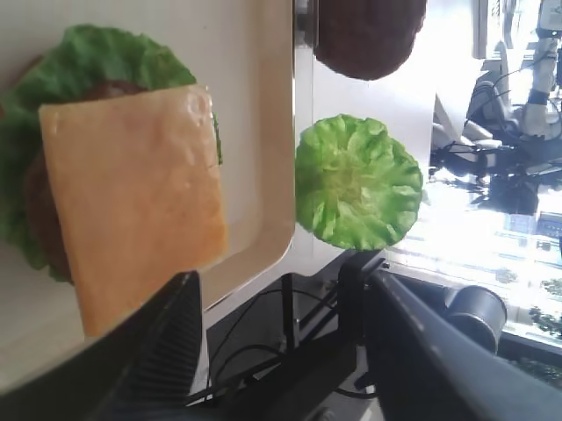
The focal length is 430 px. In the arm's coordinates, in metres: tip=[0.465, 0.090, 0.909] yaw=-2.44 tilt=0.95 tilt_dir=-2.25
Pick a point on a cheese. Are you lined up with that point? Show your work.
Cheese: pixel (133, 166)
Spot straight below the gripper: (123, 241)
Gap right in the image: about 0.009 m
Gap up in the image: about 0.028 m
Image right, in the arm's axes = (cos(yaw), sin(yaw)) = (cos(-2.44), sin(-2.44)) = (-0.764, -0.645)
Image up, in the arm's axes = (-sin(yaw), cos(yaw)) = (0.645, -0.764)
Move = gap right * image right + gap up * image up = 0.009 * (-0.764, -0.645) + 0.028 * (0.645, -0.764) = (0.011, -0.027) m
New position = tip + move = (0.465, 0.090) + (0.011, -0.027) = (0.476, 0.063) m
Distance to move = sqrt(0.011^2 + (-0.027)^2) = 0.029 m
Lined up (within 0.02 m)? 0.029 >= 0.02, so no
